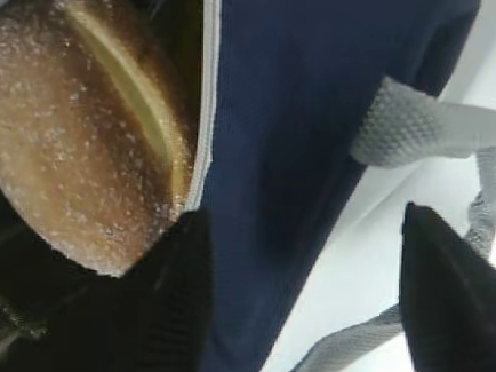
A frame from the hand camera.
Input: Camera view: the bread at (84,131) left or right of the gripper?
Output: Left
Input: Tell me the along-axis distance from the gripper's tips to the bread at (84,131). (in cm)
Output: Approx. 3.5 centimeters
